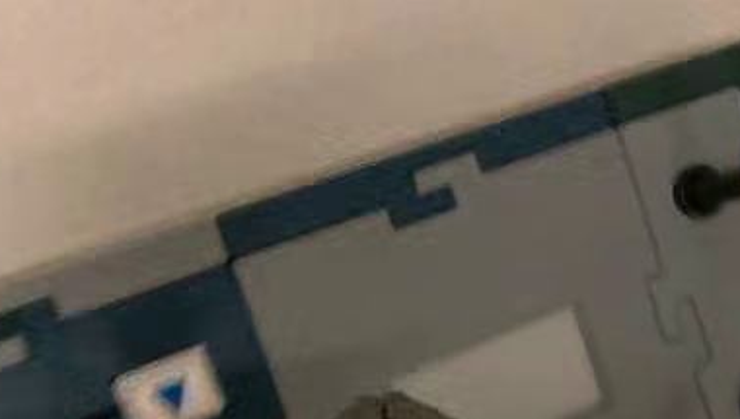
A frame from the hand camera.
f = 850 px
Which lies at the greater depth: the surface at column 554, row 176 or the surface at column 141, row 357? the surface at column 554, row 176
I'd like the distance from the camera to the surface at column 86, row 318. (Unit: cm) 16.9 cm
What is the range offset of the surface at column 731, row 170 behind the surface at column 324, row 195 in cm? 2.9 cm
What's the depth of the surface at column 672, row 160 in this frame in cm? 21.2 cm
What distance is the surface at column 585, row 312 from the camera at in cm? 20.2 cm
